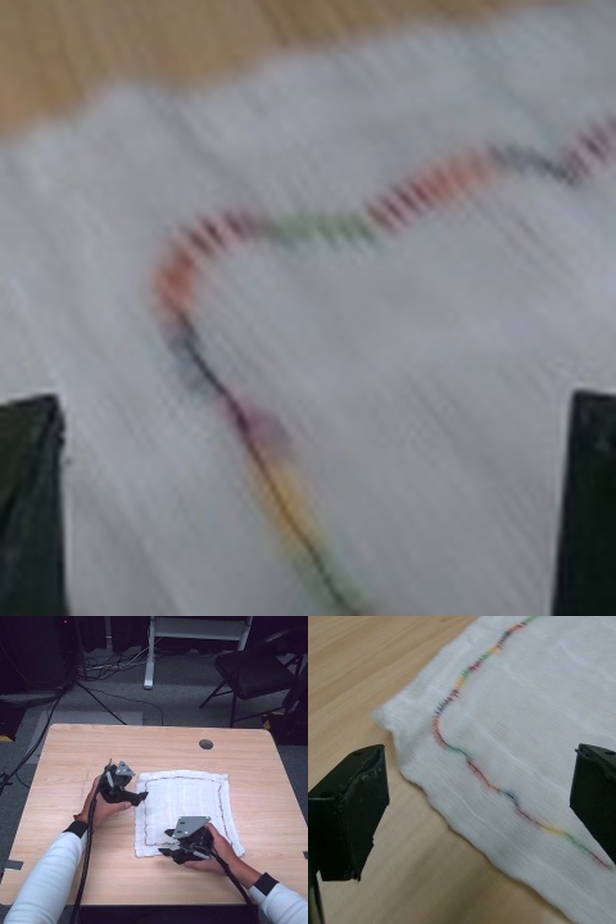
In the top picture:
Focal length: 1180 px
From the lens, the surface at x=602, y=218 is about 170 mm away.
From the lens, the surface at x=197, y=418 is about 143 mm away.
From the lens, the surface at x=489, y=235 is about 165 mm away.
